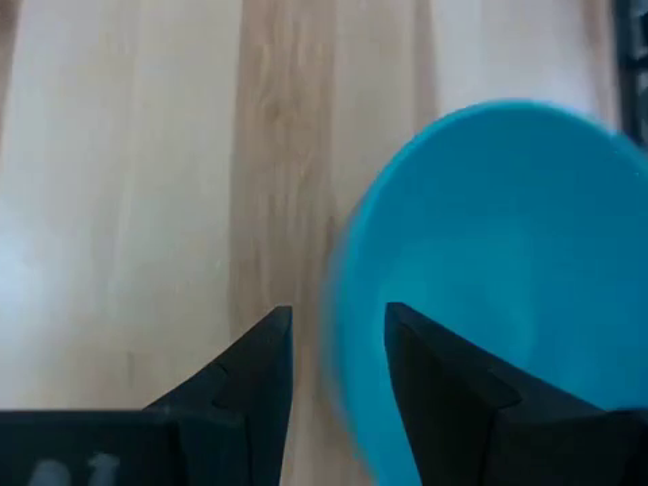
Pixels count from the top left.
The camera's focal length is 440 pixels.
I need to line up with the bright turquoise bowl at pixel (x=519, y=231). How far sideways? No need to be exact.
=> Right 0.09 metres
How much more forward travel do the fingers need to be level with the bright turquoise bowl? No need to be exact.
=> 0.09 metres
